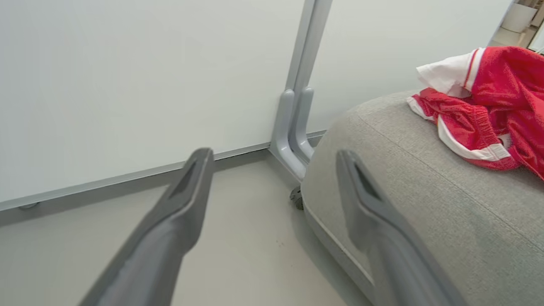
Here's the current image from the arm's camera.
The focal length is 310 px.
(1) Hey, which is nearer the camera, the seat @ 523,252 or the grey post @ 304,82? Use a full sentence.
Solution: Looking at the seat @ 523,252 and the grey post @ 304,82, the camera sits closer to the seat.
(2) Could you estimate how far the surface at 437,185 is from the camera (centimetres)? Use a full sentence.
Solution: The camera is separated from the surface at 437,185 by 43.4 centimeters.
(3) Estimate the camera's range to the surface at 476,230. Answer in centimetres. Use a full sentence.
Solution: From where the picture was taken, the surface at 476,230 is about 39.0 centimeters away.
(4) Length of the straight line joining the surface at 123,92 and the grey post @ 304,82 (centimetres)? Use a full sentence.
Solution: Measured in 3D, the distance from the surface at 123,92 to the grey post @ 304,82 is 45.7 centimeters.
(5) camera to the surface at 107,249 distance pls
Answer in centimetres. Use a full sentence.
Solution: The distance from the camera to the surface at 107,249 comes out to 60.2 centimeters.
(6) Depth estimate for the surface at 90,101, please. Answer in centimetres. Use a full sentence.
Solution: From the viewpoint of this photo, the surface at 90,101 is 56.1 centimeters away.
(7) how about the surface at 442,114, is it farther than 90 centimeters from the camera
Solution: No
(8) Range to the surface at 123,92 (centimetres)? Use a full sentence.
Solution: Along the camera's viewing axis, the surface at 123,92 is 58.7 centimeters out.
